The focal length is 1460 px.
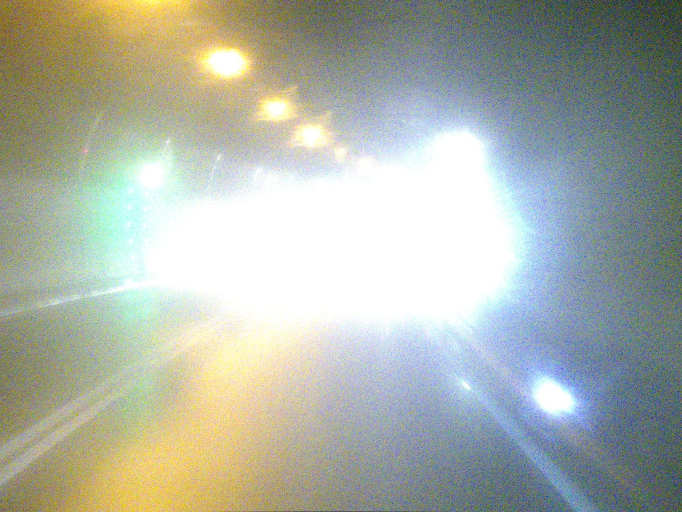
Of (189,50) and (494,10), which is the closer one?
(494,10)

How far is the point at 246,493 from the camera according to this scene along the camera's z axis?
27.4 ft

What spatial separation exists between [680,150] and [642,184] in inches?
71.5

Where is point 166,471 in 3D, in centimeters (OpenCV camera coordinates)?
(-110, 135, 923)

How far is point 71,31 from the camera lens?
2553 cm

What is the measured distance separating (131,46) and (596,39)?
12.7 metres

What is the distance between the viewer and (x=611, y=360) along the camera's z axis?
50.6ft

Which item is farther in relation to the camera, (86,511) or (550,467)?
(550,467)

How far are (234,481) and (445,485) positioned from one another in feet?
4.26

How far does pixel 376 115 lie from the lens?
48.5 metres

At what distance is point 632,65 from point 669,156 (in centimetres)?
144

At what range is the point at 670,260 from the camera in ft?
47.0

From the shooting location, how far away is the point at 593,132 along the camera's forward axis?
18.8 m

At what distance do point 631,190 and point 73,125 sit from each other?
20534 mm

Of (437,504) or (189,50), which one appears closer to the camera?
(437,504)

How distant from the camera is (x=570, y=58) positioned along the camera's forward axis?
1924 centimetres

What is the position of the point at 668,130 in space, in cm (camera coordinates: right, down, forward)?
(322, -122, 1440)

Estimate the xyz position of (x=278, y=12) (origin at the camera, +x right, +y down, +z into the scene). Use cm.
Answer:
(-102, -395, 2385)

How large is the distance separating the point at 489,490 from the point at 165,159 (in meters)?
38.2

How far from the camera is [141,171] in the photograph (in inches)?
1703

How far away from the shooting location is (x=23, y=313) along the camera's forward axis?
24580 millimetres

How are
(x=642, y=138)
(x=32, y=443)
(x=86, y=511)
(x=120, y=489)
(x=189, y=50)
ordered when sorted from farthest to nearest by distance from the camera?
(x=189, y=50)
(x=642, y=138)
(x=32, y=443)
(x=120, y=489)
(x=86, y=511)

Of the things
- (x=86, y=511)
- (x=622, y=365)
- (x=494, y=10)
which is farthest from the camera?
(x=494, y=10)
